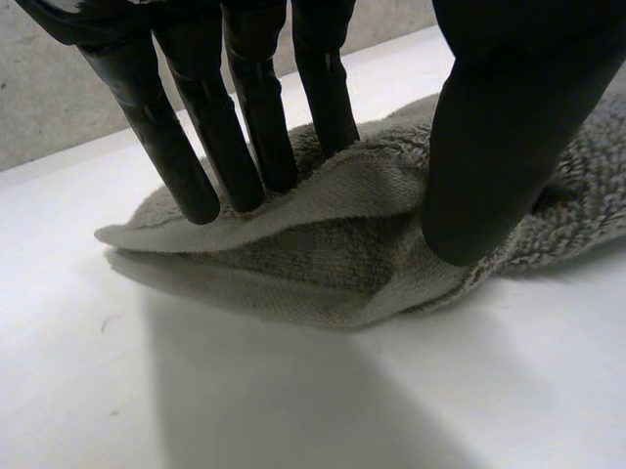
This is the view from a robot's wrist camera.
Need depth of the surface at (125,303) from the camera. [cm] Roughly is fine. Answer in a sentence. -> The estimated depth of the surface at (125,303) from the camera is 17 cm.
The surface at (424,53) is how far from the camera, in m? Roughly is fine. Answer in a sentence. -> The camera is separated from the surface at (424,53) by 0.52 m.
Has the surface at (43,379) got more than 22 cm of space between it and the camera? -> No
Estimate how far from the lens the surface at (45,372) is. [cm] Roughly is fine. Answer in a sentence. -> From the viewpoint of this photo, the surface at (45,372) is 14 cm away.
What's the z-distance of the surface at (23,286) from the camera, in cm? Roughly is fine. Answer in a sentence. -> The surface at (23,286) has a depth from the camera of 20 cm.
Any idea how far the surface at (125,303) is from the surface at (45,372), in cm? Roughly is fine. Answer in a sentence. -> The segment joining the surface at (125,303) and the surface at (45,372) has a length of 4 cm.
